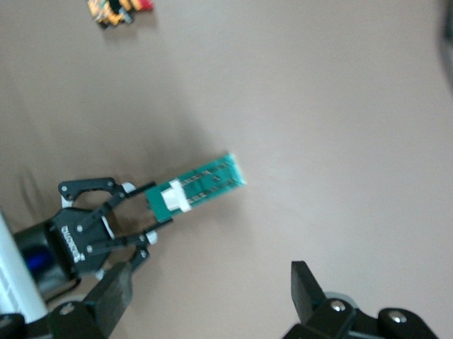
Aligning the TCP with the narrow dark-green rectangular load switch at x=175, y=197 requires a shift to the left.
Measured along the approach axis, the fingertips are short of the narrow dark-green rectangular load switch by 175 millimetres.
